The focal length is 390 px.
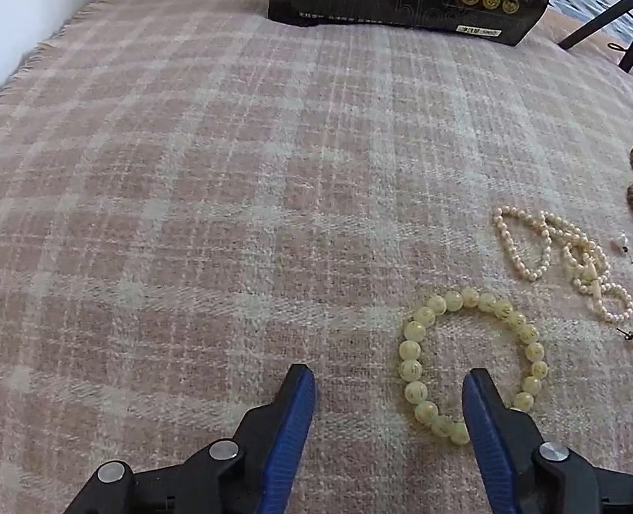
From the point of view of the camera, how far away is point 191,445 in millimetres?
111

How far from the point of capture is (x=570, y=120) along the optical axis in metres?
0.229

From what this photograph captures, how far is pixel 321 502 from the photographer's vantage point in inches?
4.09

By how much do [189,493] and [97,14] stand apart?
38.5 centimetres

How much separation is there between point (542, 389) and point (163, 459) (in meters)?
0.139

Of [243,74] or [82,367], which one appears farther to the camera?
[243,74]

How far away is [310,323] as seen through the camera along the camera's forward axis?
136mm

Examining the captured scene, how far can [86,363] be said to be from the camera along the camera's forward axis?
4.76 inches

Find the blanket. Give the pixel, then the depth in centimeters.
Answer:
[161,193], 16.1 centimeters

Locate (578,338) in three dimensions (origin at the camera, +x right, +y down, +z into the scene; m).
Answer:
(0.111, 0.035, 0.137)

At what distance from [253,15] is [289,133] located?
0.155 m

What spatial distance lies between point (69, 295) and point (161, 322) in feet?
0.146

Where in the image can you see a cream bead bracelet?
[412,368]

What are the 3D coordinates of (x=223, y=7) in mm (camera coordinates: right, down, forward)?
(-85, -205, 271)

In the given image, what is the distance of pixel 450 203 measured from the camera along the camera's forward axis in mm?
170

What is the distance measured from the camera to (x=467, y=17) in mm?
265

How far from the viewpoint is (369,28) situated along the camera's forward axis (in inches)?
10.47

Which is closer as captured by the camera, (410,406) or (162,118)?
(410,406)

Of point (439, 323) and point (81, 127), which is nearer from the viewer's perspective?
point (439, 323)

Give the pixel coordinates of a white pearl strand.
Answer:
[587, 272]
